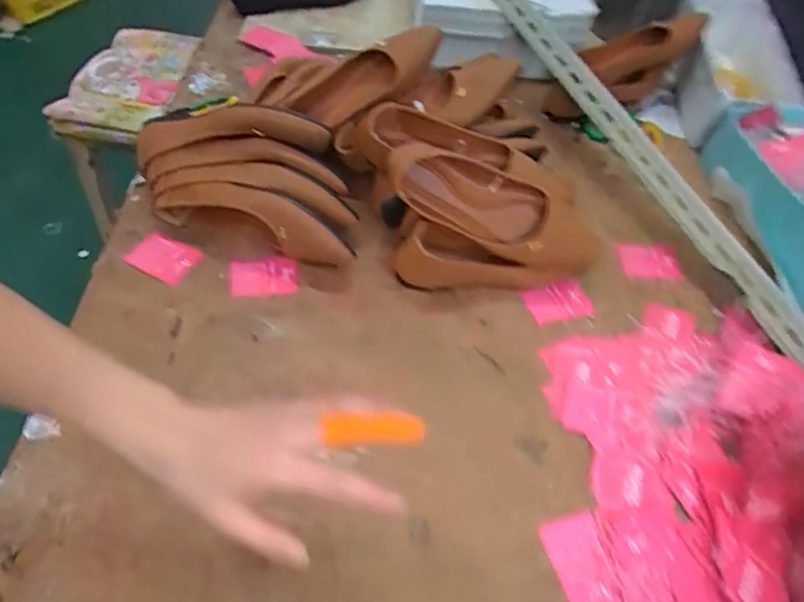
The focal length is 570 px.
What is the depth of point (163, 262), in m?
0.644
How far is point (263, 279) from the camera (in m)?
0.648
